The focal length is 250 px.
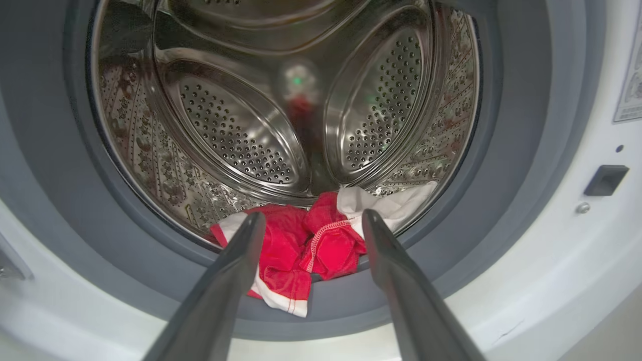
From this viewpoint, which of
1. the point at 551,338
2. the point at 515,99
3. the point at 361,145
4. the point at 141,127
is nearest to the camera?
the point at 515,99

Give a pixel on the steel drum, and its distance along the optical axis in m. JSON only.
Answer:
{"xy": [241, 131], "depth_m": 0.480}

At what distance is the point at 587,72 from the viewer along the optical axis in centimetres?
10.9

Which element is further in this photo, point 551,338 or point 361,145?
point 361,145

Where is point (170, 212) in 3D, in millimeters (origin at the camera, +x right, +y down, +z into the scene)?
(-155, 21, 249)

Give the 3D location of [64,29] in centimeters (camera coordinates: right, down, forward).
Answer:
(-14.1, -9.0, 12.4)

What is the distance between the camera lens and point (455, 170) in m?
0.213

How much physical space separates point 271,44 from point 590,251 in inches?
18.17

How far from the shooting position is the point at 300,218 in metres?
0.317

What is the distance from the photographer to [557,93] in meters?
0.114

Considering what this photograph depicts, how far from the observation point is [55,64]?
0.125m

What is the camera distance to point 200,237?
10.13 inches

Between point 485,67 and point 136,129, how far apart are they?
1.424ft

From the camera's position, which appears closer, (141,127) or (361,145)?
(141,127)

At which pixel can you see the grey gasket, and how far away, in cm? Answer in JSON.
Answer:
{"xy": [501, 151], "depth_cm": 15.7}

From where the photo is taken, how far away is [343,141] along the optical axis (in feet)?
1.614

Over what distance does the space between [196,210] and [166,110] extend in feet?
0.644

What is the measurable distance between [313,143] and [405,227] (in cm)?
28.9

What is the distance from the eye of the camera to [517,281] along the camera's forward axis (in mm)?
194
